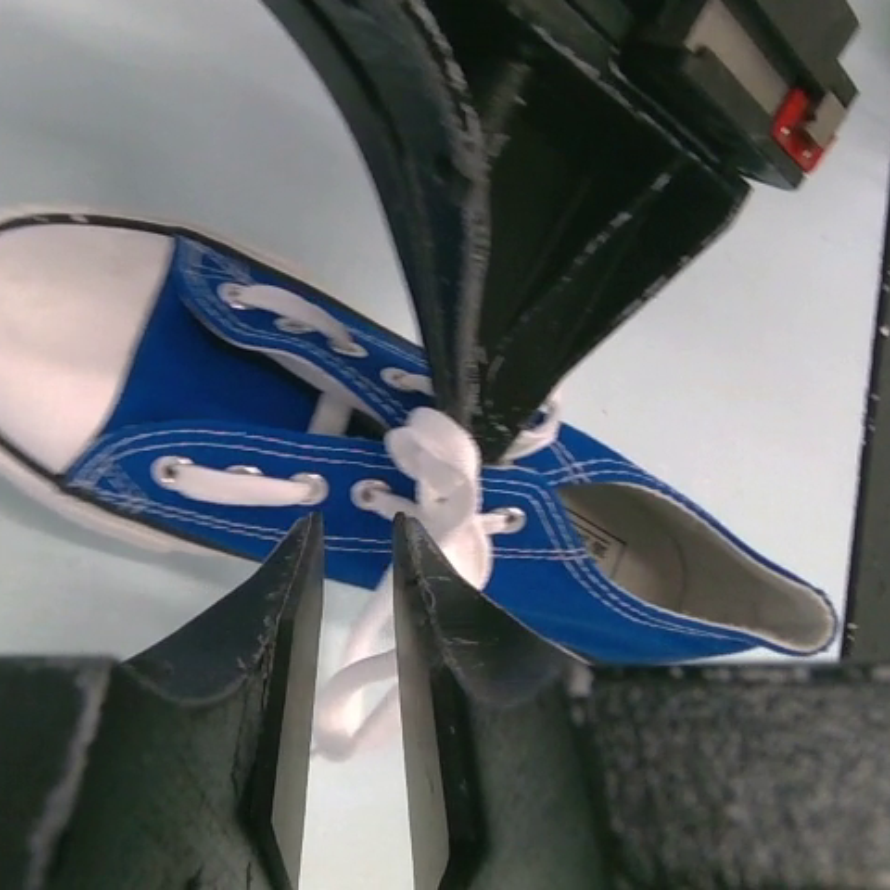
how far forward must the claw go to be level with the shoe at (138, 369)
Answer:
4.7 cm.
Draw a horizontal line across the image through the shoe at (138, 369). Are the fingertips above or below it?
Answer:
Below.
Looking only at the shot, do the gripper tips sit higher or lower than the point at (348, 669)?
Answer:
Higher.
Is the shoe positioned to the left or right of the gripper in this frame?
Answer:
Left.
